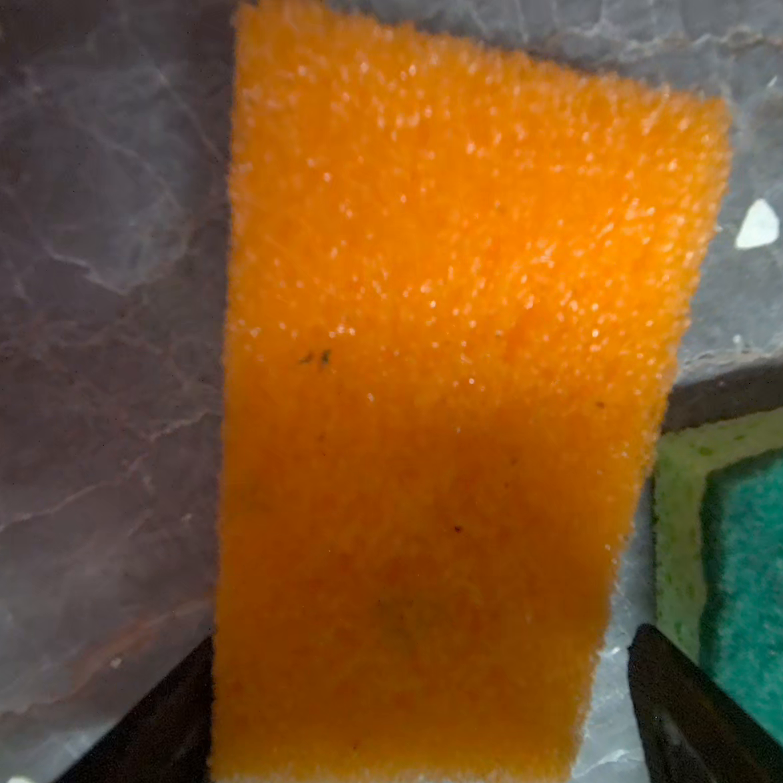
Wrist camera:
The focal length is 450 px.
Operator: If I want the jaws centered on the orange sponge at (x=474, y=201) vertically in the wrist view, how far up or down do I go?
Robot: 82 millimeters up
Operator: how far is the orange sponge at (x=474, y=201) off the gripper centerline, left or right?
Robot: 7 millimeters to the right
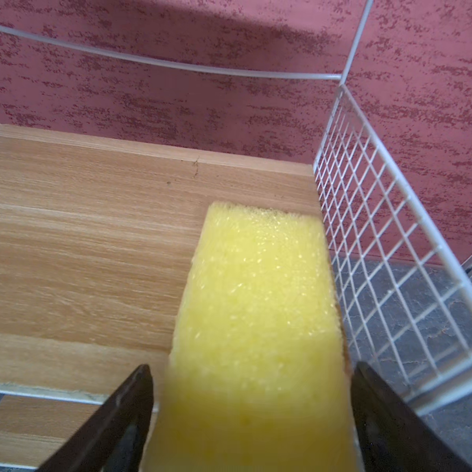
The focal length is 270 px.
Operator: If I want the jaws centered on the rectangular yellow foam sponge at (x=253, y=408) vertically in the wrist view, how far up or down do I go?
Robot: 3 millimeters down
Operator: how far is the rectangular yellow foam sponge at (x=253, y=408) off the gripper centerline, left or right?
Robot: 3 millimeters to the right
